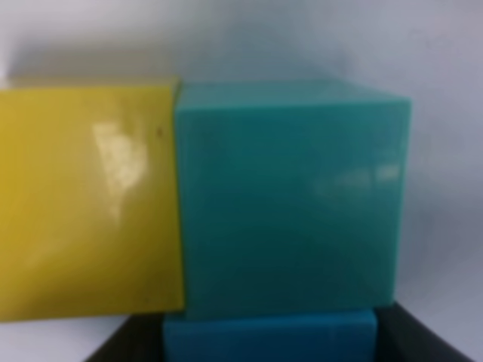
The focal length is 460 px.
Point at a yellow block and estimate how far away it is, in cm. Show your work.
Pixel: (89, 225)
Opposite edges: (83, 87), (91, 314)
Size in pixels = √((91 − 83)² + (314 − 87)²) = 227 px
True size ≈ 4.3 cm
Depth = focal length × true size / size in pixels = 460 × 4.3 / 227 = 8.7 cm
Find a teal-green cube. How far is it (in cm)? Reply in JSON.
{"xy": [290, 166], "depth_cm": 8.3}
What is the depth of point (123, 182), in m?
0.083
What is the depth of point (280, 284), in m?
0.091
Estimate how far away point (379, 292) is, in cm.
9.3
